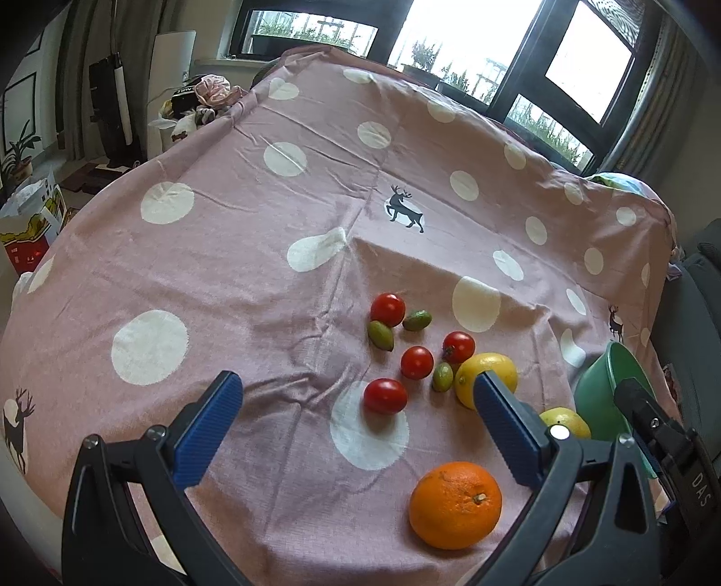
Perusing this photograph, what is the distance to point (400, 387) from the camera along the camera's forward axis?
18.9 cm

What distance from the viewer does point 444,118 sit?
47.1cm

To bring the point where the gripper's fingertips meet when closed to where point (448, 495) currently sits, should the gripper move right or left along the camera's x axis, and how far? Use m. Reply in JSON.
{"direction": "right", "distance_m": 0.049}

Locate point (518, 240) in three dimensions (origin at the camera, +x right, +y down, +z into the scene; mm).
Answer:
(308, -107, 475)

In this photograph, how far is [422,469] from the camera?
0.168 metres

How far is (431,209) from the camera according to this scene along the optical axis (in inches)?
16.53

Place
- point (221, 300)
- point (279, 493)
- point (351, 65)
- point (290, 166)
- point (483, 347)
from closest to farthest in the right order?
point (279, 493) < point (221, 300) < point (483, 347) < point (290, 166) < point (351, 65)

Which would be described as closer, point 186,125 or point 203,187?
point 203,187

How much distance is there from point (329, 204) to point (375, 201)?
0.225 feet

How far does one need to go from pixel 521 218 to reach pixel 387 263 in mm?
403

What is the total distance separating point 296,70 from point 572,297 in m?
0.708

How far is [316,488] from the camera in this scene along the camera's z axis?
128 mm

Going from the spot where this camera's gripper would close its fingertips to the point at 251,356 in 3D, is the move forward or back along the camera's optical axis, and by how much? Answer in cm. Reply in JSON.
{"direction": "forward", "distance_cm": 5.1}

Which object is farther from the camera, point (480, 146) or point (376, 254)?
point (480, 146)

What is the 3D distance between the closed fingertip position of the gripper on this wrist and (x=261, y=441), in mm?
72

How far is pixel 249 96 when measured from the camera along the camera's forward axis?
32.8cm

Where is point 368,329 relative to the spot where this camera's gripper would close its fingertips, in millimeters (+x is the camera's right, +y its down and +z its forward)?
(6, -6, 102)

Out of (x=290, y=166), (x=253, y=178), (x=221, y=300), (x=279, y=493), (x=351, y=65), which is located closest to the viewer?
(x=279, y=493)

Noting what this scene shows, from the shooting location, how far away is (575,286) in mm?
465

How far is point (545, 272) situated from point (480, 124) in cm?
34.8

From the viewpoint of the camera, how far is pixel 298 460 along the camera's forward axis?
0.434ft

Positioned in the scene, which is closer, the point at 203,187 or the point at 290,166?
the point at 203,187

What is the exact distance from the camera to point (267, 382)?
0.502 ft

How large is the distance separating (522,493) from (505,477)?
0.026m

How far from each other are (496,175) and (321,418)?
22.02 inches

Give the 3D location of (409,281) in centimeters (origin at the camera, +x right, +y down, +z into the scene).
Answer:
(4.8, -1.4, 27.5)

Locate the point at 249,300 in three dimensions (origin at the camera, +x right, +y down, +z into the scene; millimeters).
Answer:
(-94, 4, 220)
